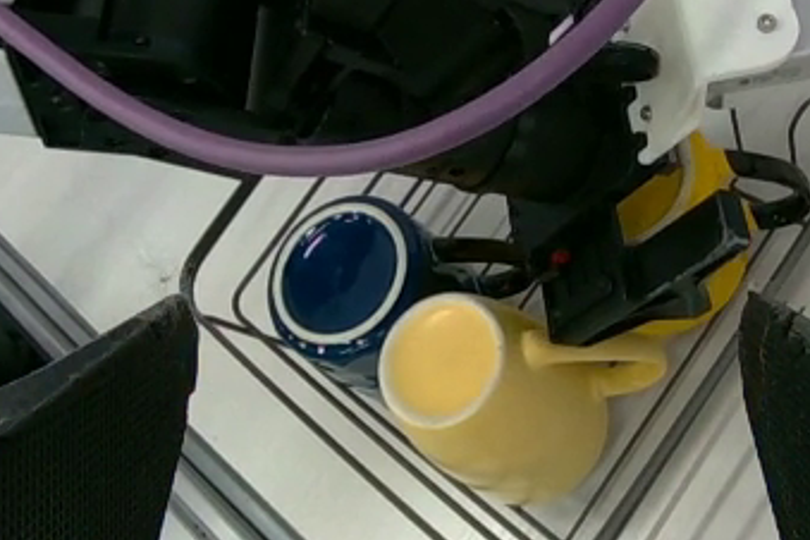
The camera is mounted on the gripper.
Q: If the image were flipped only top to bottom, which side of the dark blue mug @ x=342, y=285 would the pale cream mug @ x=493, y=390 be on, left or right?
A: right
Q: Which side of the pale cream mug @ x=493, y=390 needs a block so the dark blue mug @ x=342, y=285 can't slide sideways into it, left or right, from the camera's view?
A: left
